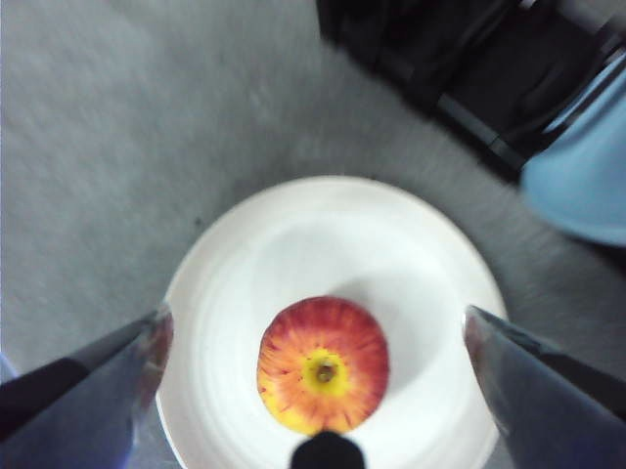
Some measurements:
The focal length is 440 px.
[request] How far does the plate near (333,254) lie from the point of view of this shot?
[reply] about 0.280 m
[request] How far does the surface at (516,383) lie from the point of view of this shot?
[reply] about 0.106 m
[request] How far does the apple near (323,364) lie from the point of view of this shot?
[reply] about 0.208 m
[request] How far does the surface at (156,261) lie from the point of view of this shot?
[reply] about 0.295 m
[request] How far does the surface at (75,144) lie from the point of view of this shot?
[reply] about 0.321 m
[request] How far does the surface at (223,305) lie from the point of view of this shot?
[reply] about 0.273 m
